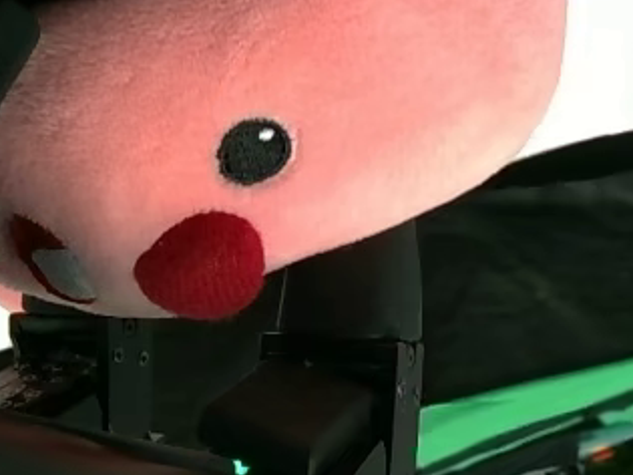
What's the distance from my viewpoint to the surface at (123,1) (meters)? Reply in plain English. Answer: The surface at (123,1) sits 0.085 meters from the camera.
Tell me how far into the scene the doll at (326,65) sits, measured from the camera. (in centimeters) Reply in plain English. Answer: The camera sees the doll at (326,65) at a depth of 8.9 centimeters.
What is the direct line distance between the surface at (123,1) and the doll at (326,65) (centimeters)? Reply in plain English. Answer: As the crow flies, the surface at (123,1) to the doll at (326,65) is 2.3 centimeters.
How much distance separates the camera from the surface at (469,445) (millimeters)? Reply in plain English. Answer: From the lens, the surface at (469,445) is about 973 millimeters away.
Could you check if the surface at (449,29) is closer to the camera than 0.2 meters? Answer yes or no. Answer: yes
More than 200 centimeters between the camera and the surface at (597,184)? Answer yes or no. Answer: no
